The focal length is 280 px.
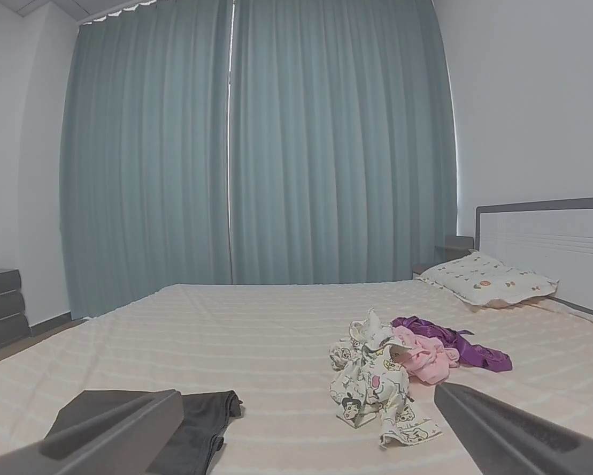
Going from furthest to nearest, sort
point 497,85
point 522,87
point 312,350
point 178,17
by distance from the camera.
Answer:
point 178,17 > point 497,85 > point 522,87 > point 312,350

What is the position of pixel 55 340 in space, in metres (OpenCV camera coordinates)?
(-0.820, 0.337, 0.720)

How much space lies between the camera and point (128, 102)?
1985mm

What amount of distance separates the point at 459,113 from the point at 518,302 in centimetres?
144.8

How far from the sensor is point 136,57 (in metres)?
1.958

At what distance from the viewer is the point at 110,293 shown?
2.083m

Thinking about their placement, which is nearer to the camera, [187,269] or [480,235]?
[480,235]

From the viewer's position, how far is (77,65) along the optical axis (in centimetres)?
198.1

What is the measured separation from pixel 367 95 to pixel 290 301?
1564 millimetres

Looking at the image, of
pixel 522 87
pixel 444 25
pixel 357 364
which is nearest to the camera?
pixel 357 364

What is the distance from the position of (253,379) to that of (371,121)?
185.3cm

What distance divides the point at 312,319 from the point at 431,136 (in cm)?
164.9

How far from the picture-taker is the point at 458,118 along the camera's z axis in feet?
5.796

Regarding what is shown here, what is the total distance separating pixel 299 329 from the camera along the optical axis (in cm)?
91.1

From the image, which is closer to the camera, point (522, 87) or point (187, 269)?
point (522, 87)

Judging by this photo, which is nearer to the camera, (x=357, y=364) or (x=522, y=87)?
(x=357, y=364)

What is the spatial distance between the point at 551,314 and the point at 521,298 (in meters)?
0.137

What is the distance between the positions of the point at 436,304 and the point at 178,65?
95.73 inches

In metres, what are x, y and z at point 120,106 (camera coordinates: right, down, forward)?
(-1.476, -1.111, 1.991)

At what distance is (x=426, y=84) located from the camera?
1840 millimetres

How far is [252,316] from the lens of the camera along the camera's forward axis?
1.076 meters

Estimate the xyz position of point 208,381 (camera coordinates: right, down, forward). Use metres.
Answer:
(-0.208, 0.333, 0.585)

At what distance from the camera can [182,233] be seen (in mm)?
2020
